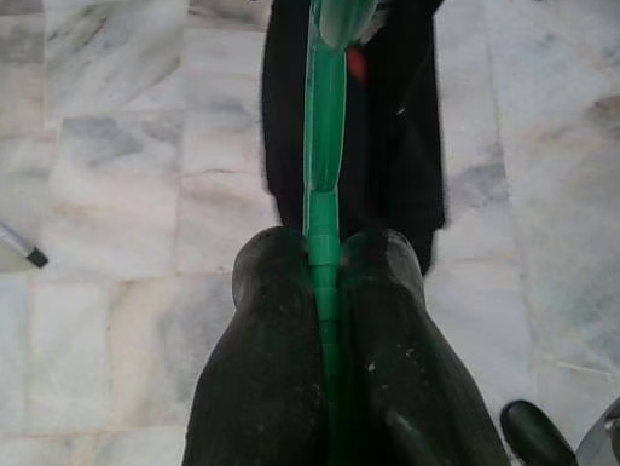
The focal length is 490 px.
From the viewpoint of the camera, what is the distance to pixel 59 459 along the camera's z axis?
0.740 metres

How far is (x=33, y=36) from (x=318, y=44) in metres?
1.222

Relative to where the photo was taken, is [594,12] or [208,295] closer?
[208,295]

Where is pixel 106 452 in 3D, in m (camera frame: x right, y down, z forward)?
(-0.325, 0.351, 0.742)

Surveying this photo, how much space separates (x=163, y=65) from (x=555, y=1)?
81.8 centimetres

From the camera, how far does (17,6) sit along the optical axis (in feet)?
3.582

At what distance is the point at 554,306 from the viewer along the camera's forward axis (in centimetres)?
79.0

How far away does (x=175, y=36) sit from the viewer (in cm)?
102.4

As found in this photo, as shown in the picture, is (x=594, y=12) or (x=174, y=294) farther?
(x=594, y=12)

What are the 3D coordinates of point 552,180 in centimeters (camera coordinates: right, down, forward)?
(42.9, -9.1, 87.7)

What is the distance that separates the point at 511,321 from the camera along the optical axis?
0.786 meters

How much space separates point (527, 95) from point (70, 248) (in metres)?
0.911

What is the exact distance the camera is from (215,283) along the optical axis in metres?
0.833

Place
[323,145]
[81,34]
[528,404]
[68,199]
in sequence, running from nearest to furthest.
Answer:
1. [323,145]
2. [528,404]
3. [68,199]
4. [81,34]

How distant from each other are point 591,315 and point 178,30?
3.144 ft

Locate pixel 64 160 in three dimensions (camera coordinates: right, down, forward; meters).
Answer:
(-0.488, -0.144, 0.927)

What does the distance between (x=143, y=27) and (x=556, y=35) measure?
86.2 centimetres

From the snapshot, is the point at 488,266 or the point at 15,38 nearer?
the point at 488,266

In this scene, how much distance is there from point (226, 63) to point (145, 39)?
19.9 cm

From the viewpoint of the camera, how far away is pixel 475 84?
95.8 cm

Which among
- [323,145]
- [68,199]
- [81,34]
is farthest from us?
[81,34]

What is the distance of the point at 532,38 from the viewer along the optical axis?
99.0 centimetres

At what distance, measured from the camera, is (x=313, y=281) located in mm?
86
